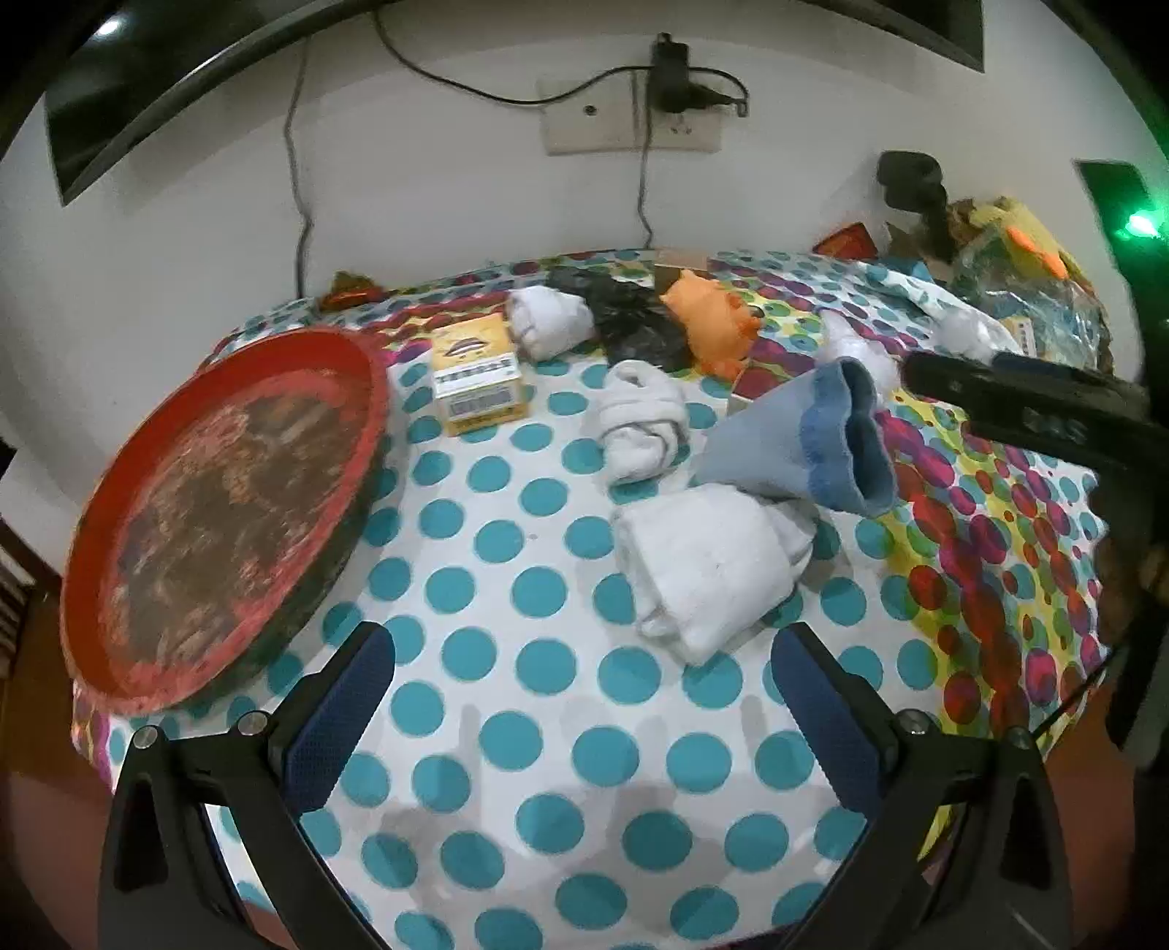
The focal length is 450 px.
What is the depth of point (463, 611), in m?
0.189
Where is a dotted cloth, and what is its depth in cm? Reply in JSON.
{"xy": [541, 783], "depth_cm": 14.2}
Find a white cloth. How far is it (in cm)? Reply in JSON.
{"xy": [708, 559], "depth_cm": 15.3}
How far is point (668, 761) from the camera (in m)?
0.144
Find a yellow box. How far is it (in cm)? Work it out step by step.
Pixel: (476, 374)
Opposite edges: (432, 385), (518, 362)
Span in the image = √((518 - 432)² + (385 - 362)²) = 89 px
Physical span ≈ 5.1 cm
Distance = focal length × physical span / span in the image = 450 × 5.1 / 89 = 25.8 cm
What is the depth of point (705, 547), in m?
0.155
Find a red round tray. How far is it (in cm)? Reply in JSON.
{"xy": [229, 512], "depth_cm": 23.6}
